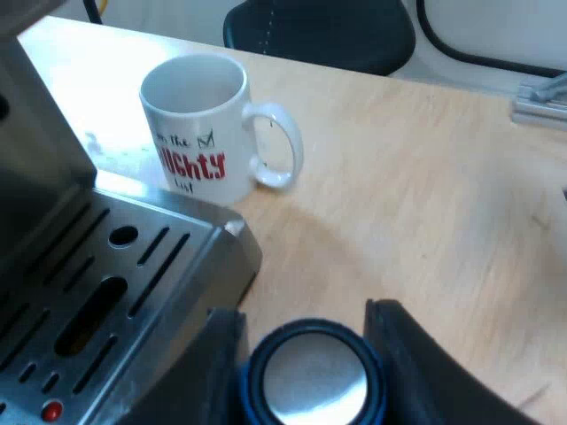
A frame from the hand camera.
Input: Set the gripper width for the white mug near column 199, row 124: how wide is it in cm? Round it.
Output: around 10 cm
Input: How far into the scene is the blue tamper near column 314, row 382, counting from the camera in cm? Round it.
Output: around 9 cm
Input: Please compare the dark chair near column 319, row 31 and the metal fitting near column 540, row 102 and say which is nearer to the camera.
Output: the metal fitting
